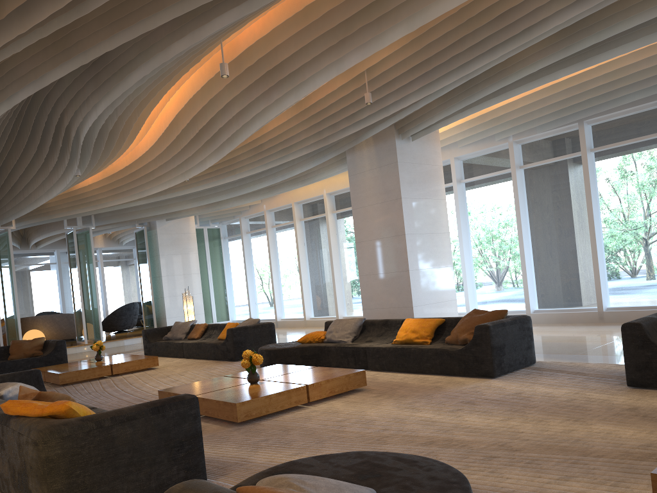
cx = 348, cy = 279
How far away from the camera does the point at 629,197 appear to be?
9.56 meters

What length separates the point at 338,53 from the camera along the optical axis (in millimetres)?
6114

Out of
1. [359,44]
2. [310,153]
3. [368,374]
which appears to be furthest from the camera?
[310,153]

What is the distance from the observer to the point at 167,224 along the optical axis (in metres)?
17.0

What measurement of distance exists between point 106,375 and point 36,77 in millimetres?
5047

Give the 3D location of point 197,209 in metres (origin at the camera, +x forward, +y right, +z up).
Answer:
(15.93, -4.22, 1.95)

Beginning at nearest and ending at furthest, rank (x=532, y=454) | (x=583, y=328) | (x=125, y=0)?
(x=532, y=454), (x=125, y=0), (x=583, y=328)

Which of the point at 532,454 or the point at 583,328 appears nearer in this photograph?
the point at 532,454

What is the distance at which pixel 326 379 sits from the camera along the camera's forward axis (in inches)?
227

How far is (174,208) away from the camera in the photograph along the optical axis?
15.2 metres

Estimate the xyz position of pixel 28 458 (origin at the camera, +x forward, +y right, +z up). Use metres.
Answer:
(3.14, -1.77, -0.99)

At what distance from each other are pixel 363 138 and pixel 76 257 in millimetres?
9869

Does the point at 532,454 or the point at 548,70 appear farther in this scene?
the point at 548,70

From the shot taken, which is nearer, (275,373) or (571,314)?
(275,373)

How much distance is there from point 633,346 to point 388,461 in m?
3.15

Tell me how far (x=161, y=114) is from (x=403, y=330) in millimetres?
5426

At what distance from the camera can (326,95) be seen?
28.1 feet

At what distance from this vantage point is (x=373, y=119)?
852 cm

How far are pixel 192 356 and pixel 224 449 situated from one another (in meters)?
6.72

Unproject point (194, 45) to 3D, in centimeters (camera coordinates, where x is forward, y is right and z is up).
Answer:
(544, -147, 223)

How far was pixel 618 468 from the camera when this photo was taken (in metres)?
3.15

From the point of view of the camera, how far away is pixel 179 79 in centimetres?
759

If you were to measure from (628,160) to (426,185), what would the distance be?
338cm
